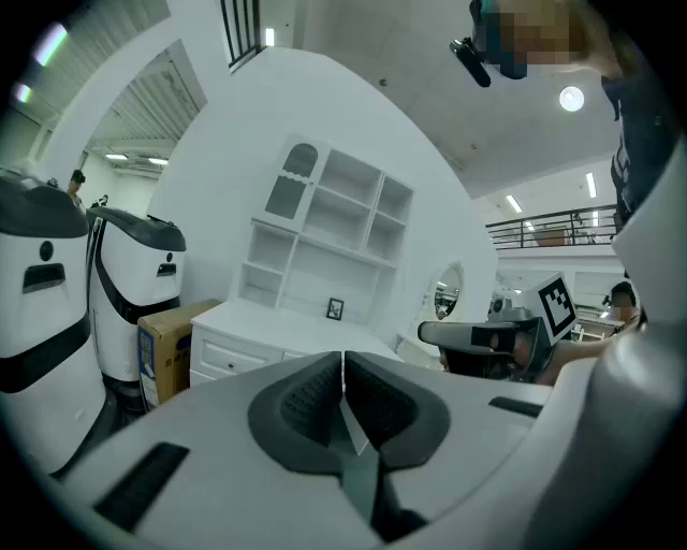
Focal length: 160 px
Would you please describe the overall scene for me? This is a wide fisheye view inside a bright, white-walled indoor space with a railed upper level. A white desk with a shelved hutch stands against the wall, with two white and black robot-like machines and a cardboard box to the left. A black gripper is in the foreground, and a device with a black and white square marker is on the right, with people partly visible.
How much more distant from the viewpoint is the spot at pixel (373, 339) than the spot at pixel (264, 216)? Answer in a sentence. From the camera, the spot at pixel (373, 339) is more distant than the spot at pixel (264, 216) by 16.7 centimeters.
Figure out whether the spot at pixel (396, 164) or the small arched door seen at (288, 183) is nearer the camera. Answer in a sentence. From the camera's viewpoint, the closer of the small arched door seen at (288, 183) and the spot at pixel (396, 164) is the small arched door seen at (288, 183).
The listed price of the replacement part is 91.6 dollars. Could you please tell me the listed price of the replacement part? 91.6 dollars
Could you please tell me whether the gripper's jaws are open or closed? Closed, or very nearly so
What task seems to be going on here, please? Unclear; possibly demonstrating or testing handheld grippers near a white desk
